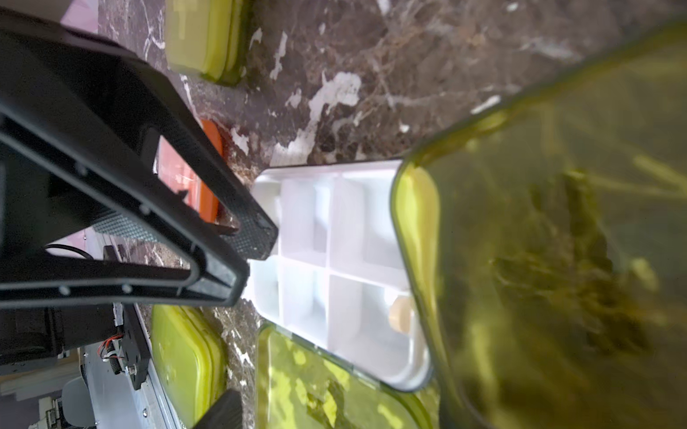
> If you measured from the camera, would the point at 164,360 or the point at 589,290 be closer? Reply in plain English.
Closer: the point at 589,290
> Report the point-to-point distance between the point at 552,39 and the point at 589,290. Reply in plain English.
They're about 2 in apart.
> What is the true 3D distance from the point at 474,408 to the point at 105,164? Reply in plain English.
About 5 in.
